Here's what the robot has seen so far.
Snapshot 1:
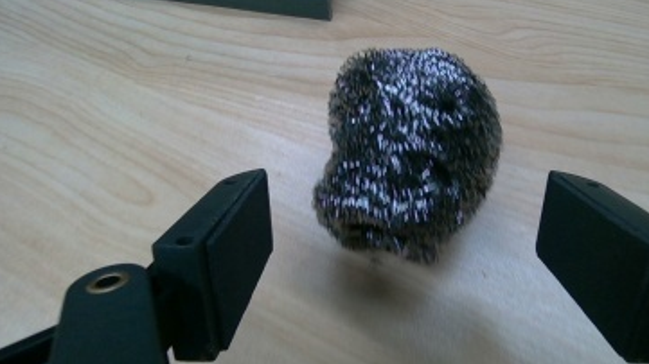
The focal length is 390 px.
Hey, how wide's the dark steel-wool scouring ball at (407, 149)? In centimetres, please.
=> 5.0 cm.
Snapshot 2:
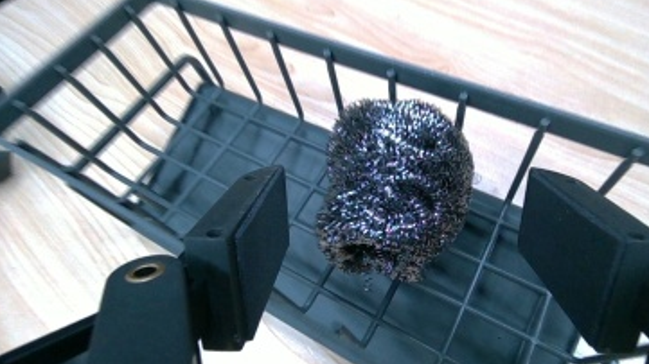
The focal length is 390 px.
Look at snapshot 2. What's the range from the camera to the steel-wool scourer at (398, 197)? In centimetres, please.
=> 11.8 cm.
